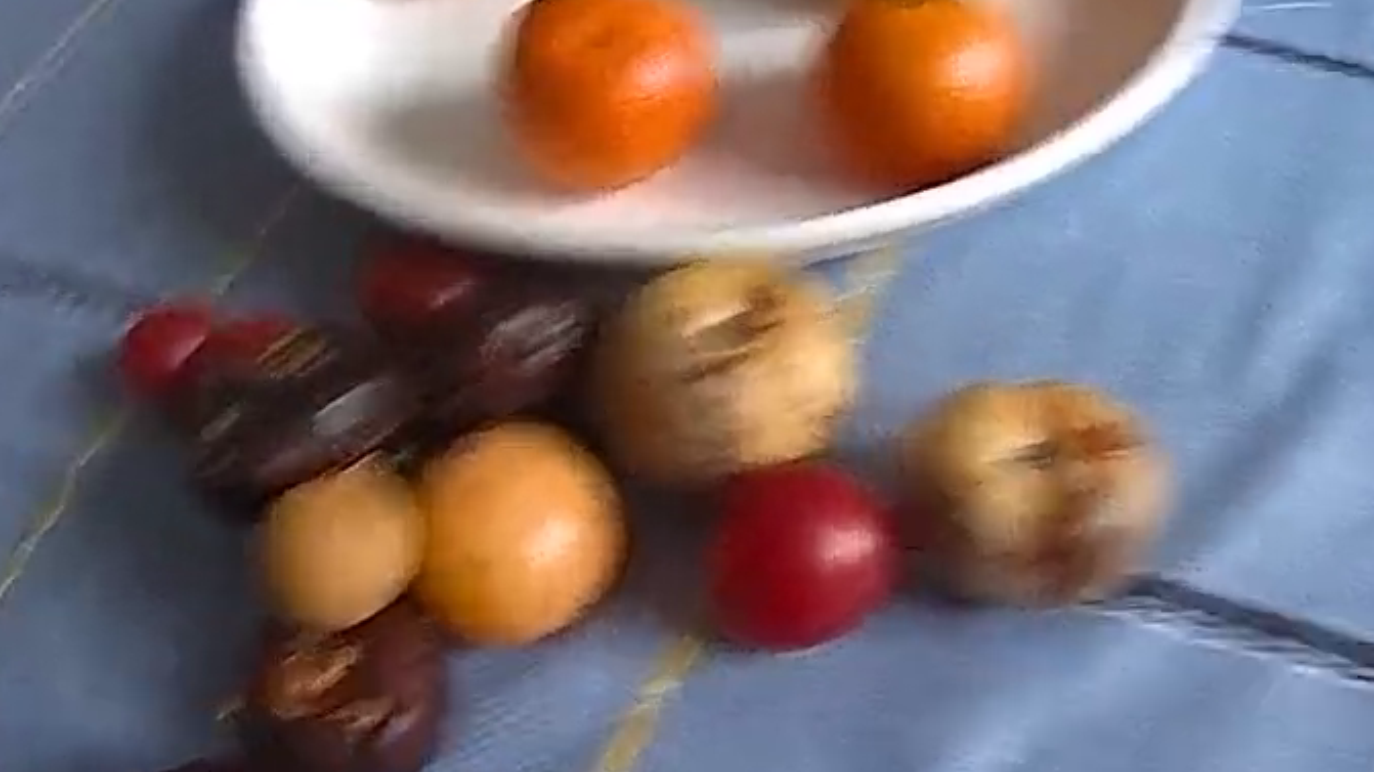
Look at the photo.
Which one is less deep in the scene, the round white ceramic plate or the small peach-coloured fruit near (521, 515)? Answer: The small peach-coloured fruit
teleop here, will the small peach-coloured fruit near (521, 515) fit between the pads at 6 cm open? Answer: Yes
